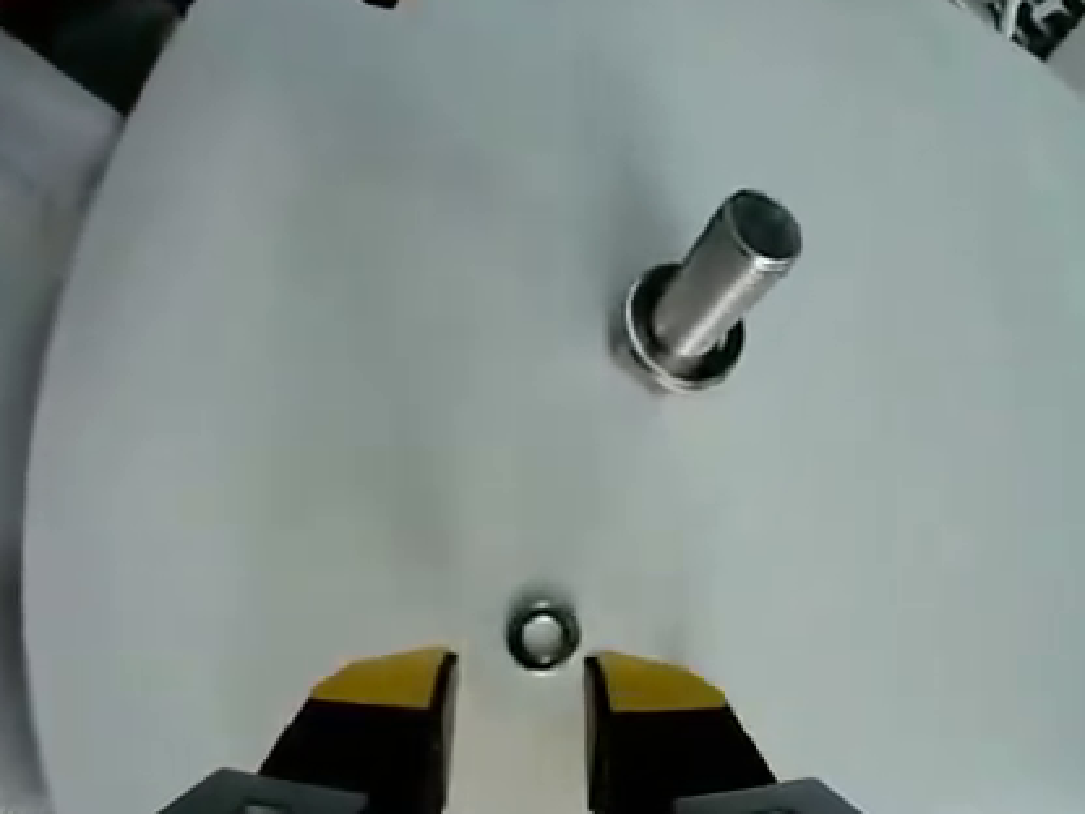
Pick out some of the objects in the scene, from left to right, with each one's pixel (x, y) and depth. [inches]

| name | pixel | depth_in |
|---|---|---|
| small metal nut | [543, 632] | 5.3 |
| metal bolt | [682, 322] | 5.0 |

